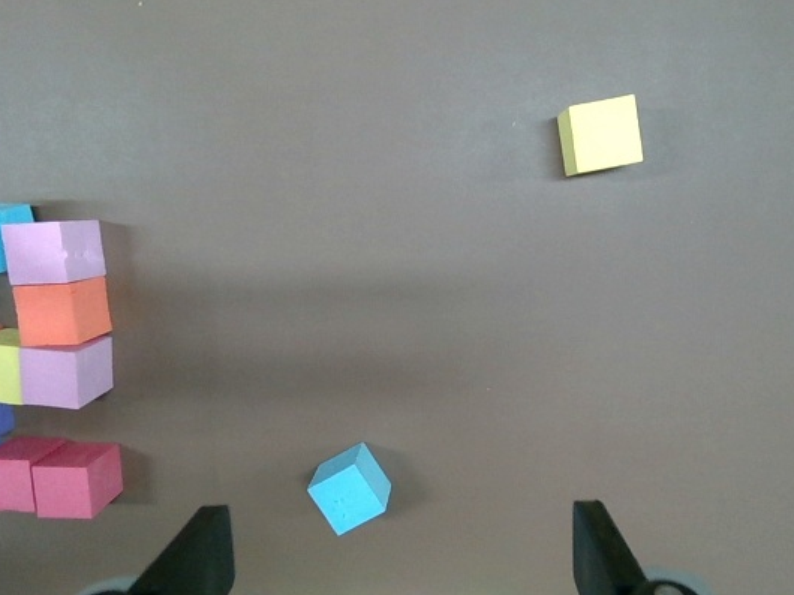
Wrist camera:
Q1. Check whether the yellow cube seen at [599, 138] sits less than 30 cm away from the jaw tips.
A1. no

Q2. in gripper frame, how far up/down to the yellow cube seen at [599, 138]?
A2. 15.9 cm up

